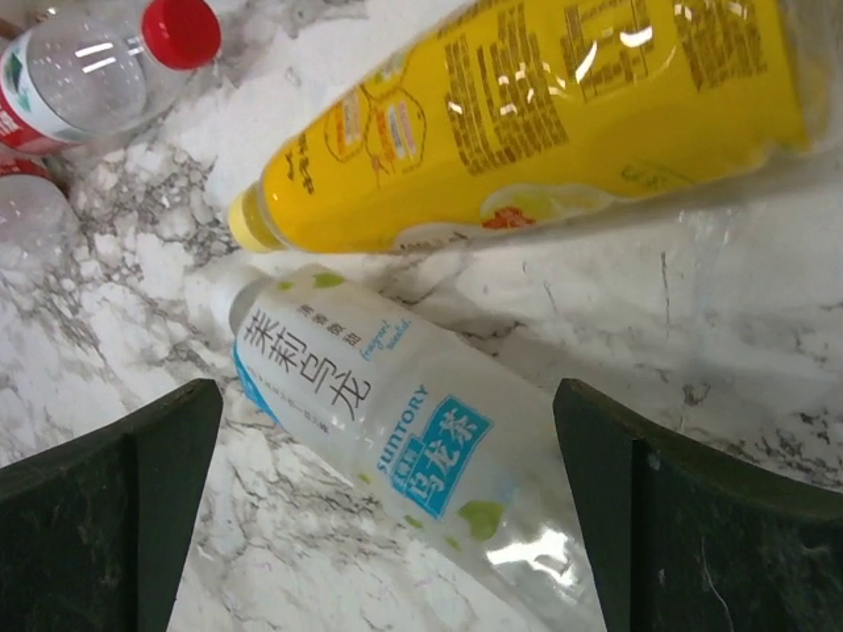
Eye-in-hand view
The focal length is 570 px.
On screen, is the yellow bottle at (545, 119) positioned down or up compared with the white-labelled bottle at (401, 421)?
up
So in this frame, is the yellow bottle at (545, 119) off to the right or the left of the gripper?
right
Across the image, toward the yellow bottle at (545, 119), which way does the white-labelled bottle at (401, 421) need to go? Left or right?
right
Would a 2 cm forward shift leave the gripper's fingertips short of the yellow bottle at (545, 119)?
yes
